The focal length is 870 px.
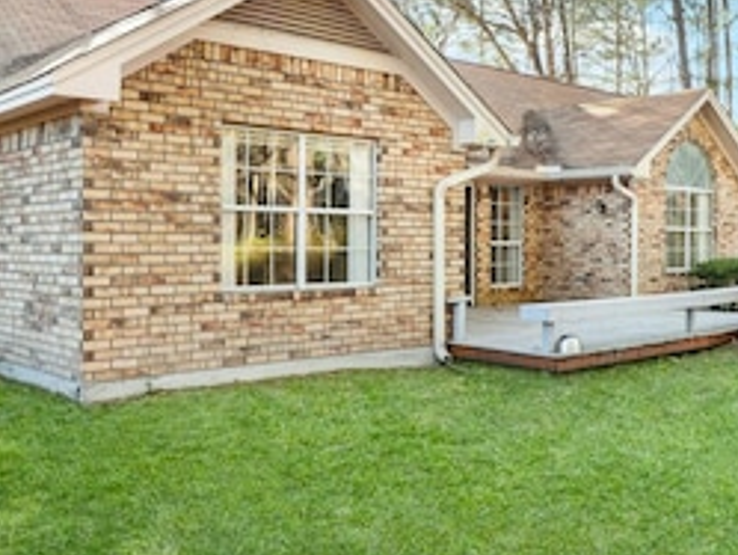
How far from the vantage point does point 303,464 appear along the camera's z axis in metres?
5.80

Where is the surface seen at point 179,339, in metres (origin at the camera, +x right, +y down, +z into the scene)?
(-1.63, 0.53, 8.01)

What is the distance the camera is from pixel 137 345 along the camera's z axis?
777 centimetres

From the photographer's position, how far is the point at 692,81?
24242mm

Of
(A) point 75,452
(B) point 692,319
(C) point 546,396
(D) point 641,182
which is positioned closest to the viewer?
(A) point 75,452

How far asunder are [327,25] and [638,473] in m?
5.44

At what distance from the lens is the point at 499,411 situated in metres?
7.35

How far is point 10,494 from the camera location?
17.5 ft

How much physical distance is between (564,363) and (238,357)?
329 cm

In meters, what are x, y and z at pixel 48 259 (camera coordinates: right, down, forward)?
(-2.73, -0.17, 7.99)

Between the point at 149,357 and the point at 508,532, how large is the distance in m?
4.26

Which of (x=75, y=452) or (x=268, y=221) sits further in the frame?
(x=268, y=221)

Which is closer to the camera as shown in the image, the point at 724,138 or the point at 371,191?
the point at 371,191

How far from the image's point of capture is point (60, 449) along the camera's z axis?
6202 mm

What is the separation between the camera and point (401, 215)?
9447 mm

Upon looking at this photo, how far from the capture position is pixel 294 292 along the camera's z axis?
8706mm

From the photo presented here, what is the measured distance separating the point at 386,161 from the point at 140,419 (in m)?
3.81

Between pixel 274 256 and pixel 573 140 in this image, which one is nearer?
pixel 274 256

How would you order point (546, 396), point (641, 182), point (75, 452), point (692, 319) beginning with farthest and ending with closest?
point (641, 182)
point (692, 319)
point (546, 396)
point (75, 452)

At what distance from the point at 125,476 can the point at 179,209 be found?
2.97 metres

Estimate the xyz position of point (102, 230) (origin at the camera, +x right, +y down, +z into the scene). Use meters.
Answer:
(-2.15, -0.41, 7.51)

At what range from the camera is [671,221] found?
618 inches

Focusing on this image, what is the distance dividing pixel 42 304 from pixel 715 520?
5989mm
